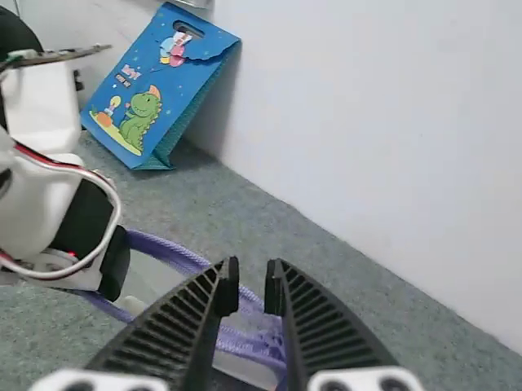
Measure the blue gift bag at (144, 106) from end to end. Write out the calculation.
Real size ≈ 27.1 cm
Edge pixels: (118, 156), (193, 15)
Size in the image = √((193 - 118)² + (156 - 15)²) = 160 px
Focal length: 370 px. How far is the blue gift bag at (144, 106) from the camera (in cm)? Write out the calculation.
Distance from the camera = focal length × real size / size in the image = 370 × 27.1 / 160 = 62.7 cm
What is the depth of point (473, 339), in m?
0.435
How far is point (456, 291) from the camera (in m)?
0.478
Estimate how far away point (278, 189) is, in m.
0.616
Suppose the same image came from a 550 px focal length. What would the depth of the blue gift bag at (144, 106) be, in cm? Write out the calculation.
Distance from the camera = focal length × real size / size in the image = 550 × 27.1 / 160 = 93.2 cm
